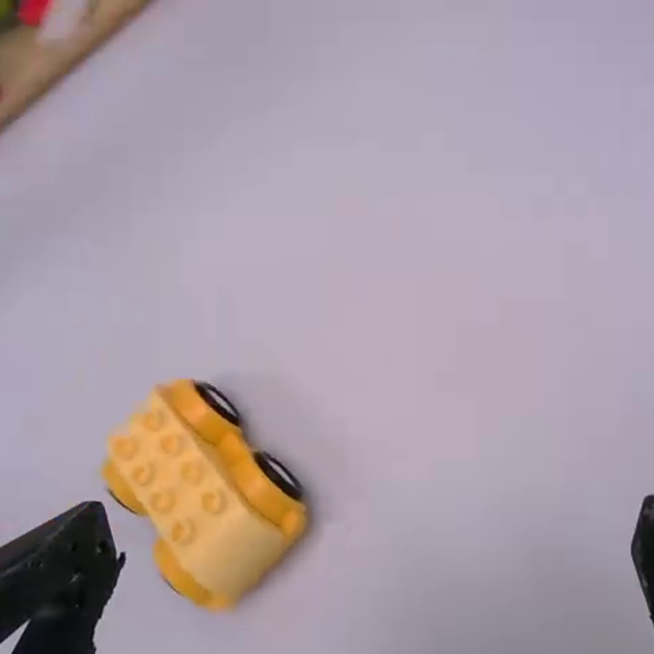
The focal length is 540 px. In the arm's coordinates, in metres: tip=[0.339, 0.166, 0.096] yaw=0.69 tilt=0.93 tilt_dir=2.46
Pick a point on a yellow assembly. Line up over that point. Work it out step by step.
Yellow assembly: pixel (225, 507)
Where the gripper would land: (461, 562)
Gap right in the image ≈ -0.084 m
Gap up in the image ≈ 0.020 m
Image right, in the arm's axes = (cos(yaw), sin(yaw)) = (cos(0.69), sin(0.69)) = (0.771, 0.637)
Image up, in the arm's axes = (-sin(yaw), cos(yaw)) = (-0.637, 0.771)
Move = gap right · image right + gap up · image up = -0.084 · (0.771, 0.637) + 0.020 · (-0.637, 0.771) = (-0.078, -0.038) m
Target = tip + move = (0.339, 0.166) + (-0.078, -0.038) = (0.261, 0.128) m
Length of the move = √((-0.078)² + (-0.038)²) = 0.087 m
Lined up already (within 0.02 m)? 0.087 ≥ 0.02, so no
